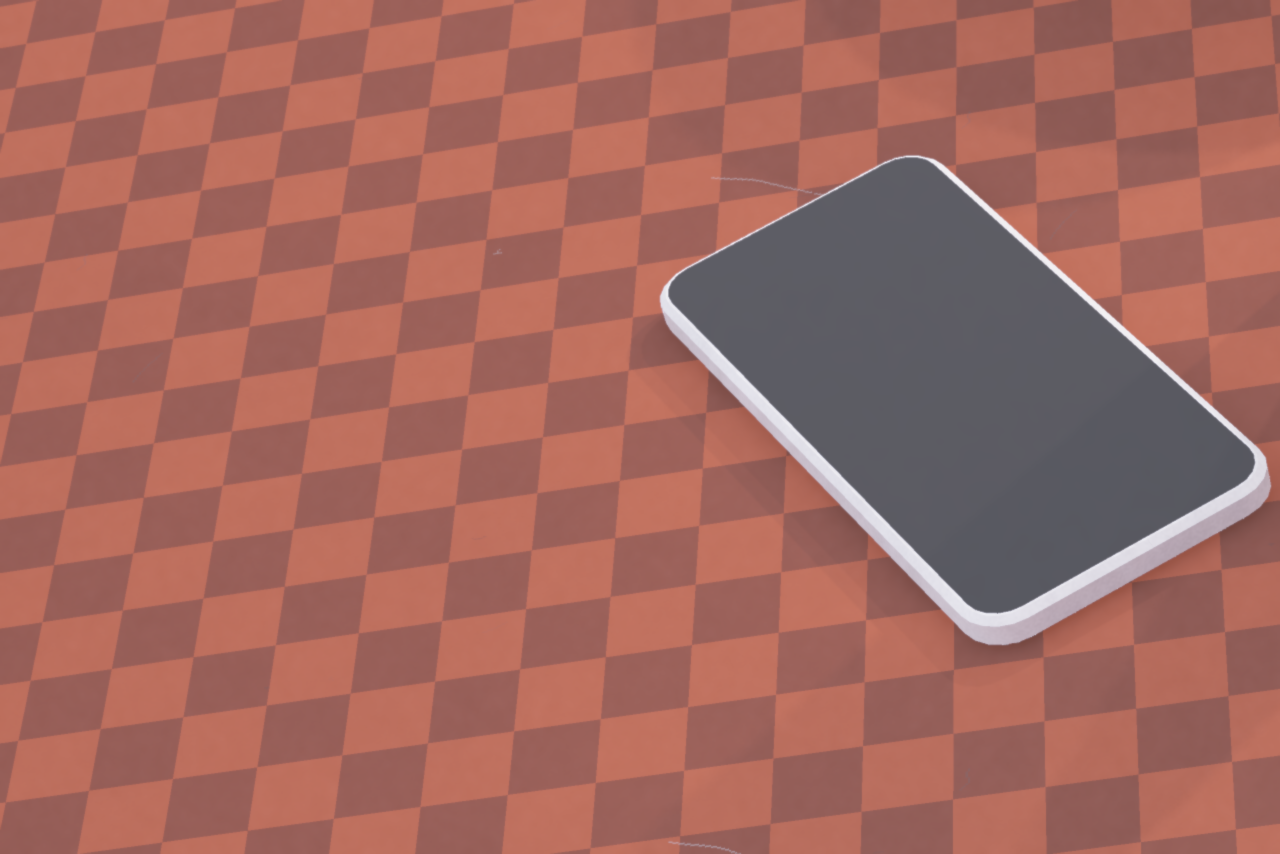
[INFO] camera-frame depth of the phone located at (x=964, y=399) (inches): 41
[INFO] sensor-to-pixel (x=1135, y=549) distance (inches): 39
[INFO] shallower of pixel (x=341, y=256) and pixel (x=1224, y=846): pixel (x=1224, y=846)
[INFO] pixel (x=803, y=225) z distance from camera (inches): 43
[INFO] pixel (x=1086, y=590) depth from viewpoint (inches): 39
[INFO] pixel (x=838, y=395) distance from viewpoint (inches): 41
